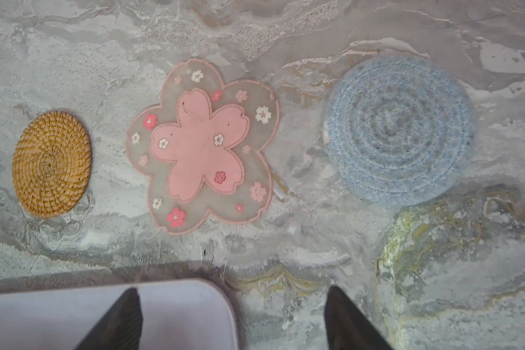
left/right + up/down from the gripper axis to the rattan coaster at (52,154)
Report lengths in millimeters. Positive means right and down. -194, 65
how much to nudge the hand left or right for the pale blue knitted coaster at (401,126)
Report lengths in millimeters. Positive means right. 131
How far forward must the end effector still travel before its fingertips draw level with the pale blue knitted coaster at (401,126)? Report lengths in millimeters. 143
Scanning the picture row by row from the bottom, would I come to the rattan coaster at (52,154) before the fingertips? no
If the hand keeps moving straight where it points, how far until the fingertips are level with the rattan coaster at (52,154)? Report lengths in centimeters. 21.1
